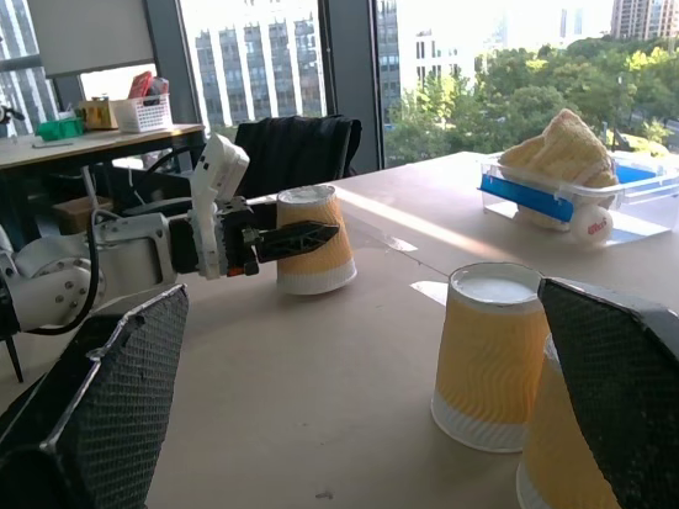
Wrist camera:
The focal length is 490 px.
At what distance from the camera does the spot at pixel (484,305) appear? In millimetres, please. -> 252 millimetres
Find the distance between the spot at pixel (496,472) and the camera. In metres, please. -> 0.249 metres
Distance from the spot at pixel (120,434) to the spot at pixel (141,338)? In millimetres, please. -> 15 millimetres
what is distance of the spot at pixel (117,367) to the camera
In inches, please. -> 2.7 inches
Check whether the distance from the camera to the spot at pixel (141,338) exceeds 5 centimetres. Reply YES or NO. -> YES
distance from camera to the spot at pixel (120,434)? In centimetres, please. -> 6.8 centimetres
